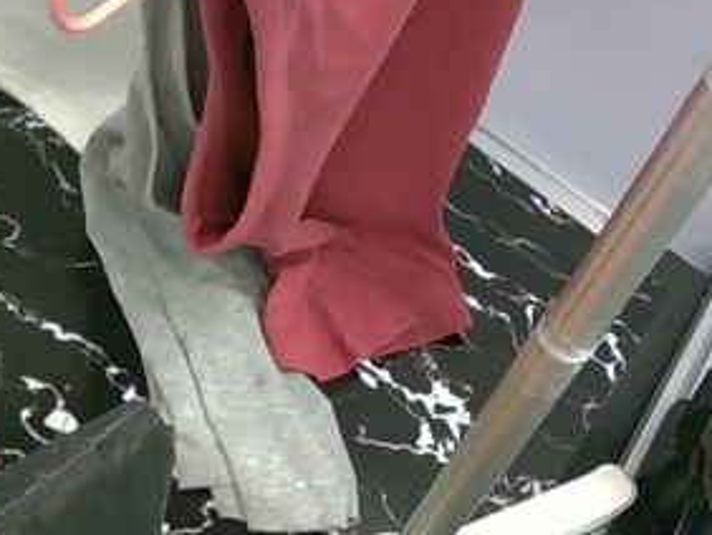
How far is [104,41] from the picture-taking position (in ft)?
2.163

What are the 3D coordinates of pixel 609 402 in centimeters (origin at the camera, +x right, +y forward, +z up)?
(18.7, 70.6, -9.9)

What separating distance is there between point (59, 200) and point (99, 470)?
57.7cm

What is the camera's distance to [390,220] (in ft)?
2.074

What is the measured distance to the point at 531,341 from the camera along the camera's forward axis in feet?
1.241

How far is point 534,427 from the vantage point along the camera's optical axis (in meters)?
0.404

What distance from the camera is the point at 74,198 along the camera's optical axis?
0.675 m

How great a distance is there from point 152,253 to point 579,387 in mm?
314

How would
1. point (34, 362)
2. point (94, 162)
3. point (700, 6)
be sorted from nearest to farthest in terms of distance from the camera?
point (34, 362) → point (94, 162) → point (700, 6)

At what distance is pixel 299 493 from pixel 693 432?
0.772 feet

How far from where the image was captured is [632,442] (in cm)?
68.6

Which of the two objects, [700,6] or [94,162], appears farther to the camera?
[700,6]

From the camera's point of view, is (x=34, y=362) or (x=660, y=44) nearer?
(x=34, y=362)

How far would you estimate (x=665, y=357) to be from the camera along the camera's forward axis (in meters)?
0.756

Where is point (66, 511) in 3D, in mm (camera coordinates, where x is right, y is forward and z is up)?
(-31, 110, -27)

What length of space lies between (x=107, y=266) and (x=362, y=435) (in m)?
0.191

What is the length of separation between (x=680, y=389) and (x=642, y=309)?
0.255ft

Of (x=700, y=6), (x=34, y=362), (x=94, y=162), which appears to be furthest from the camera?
(x=700, y=6)

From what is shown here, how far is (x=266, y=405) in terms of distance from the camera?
597 mm

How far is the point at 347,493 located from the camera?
23.00 inches

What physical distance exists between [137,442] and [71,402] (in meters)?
0.467

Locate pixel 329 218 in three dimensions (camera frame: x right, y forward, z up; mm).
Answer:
(-15, 631, 31)
